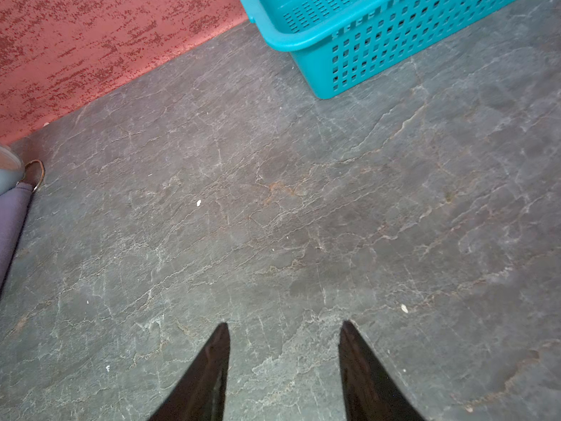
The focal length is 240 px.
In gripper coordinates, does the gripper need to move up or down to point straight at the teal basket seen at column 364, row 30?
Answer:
Up.
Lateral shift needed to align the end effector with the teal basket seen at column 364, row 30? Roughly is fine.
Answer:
Right by 7cm.
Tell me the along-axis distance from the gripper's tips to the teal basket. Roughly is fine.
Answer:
18cm.
